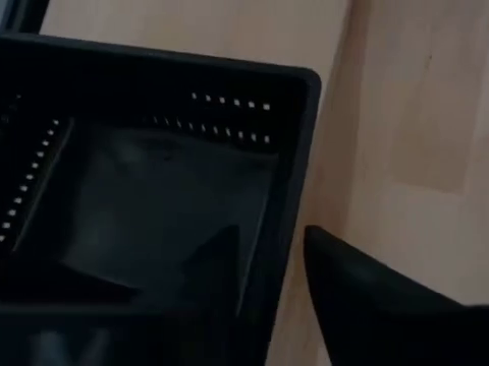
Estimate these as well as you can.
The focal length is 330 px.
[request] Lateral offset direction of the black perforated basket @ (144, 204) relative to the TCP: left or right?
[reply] Going by the photo, left.
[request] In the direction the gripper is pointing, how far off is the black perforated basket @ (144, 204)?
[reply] Close to 3.5 inches.
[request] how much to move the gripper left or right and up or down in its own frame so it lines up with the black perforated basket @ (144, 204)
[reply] Move the gripper 2.9 inches to the left and 1.0 inches down.
